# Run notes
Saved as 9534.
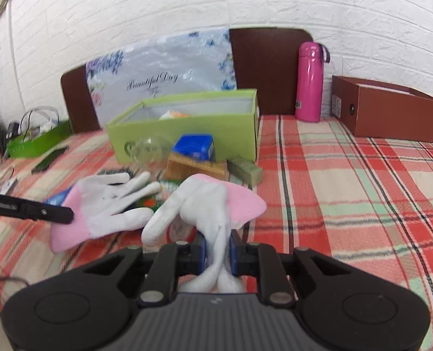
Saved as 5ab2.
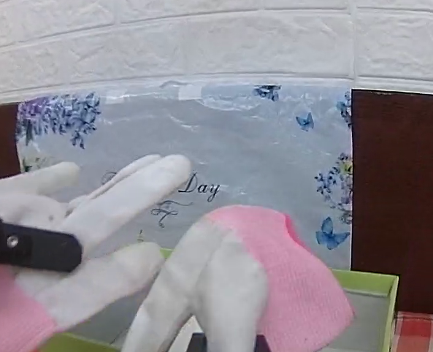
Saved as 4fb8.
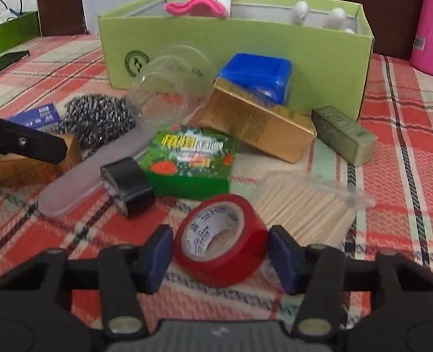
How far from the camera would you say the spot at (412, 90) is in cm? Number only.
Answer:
33.4
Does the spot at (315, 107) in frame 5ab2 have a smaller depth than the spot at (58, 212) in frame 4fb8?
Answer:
No.
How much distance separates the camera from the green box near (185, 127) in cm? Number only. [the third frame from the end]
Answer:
35.2
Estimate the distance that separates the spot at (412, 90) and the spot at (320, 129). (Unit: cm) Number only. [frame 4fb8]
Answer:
17.9
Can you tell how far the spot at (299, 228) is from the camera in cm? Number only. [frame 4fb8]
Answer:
18.3
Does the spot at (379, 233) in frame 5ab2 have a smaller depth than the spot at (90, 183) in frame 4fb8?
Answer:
No.
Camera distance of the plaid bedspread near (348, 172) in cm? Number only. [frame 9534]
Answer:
30.8
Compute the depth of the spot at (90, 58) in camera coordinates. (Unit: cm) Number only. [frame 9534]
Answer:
58.4
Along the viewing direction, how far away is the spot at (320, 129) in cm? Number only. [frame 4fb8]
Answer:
26.3
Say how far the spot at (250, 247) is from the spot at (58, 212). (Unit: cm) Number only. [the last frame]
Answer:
14.0
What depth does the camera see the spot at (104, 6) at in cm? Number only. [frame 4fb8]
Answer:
56.8
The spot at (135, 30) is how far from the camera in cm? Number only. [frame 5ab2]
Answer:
56.9
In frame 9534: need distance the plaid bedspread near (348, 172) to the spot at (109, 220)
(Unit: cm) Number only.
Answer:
34.2
